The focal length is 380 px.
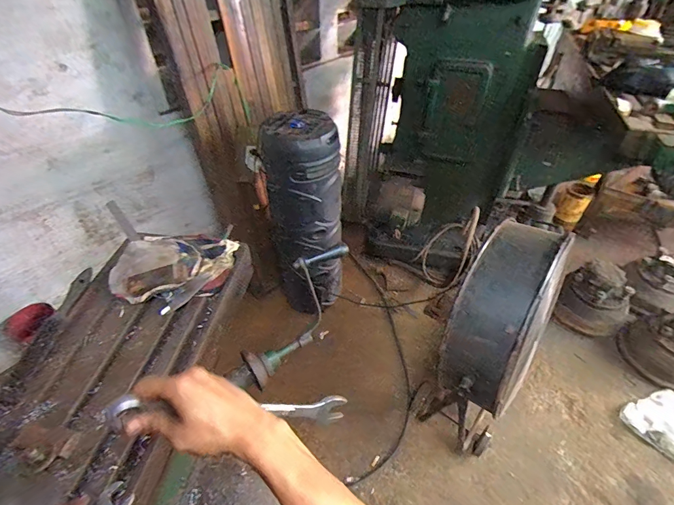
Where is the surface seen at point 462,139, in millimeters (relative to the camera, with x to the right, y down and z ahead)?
(569, -510, 1696)

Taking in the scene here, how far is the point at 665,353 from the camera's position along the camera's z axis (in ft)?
5.022

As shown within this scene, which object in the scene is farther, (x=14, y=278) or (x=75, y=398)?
(x=14, y=278)

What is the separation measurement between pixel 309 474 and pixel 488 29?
1.643 metres

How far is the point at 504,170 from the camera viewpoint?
177.0 centimetres

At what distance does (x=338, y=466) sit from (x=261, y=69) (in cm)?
157.0

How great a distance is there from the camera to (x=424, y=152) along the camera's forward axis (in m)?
1.762

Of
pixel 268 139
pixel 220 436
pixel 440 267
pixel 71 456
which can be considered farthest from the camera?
pixel 440 267

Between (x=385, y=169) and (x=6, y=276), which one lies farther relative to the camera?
(x=385, y=169)

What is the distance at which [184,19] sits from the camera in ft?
4.277

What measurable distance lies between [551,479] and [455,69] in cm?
159.7

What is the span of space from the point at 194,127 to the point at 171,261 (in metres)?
0.990

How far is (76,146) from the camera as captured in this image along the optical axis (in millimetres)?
1297

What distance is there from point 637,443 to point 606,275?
2.128 feet

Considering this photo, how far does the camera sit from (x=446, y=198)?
1833 millimetres

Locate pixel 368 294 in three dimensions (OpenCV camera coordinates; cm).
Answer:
(16.4, 22.2, 197.6)

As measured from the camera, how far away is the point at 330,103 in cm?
211.0

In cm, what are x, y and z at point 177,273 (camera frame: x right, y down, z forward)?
(-28.6, 3.8, 67.3)

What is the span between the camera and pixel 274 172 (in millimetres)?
1328

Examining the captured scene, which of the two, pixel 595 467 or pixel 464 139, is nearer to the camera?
pixel 595 467

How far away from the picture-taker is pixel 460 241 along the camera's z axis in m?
1.973

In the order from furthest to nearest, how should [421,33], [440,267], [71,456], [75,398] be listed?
[440,267], [421,33], [75,398], [71,456]

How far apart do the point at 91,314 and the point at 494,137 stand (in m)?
1.641
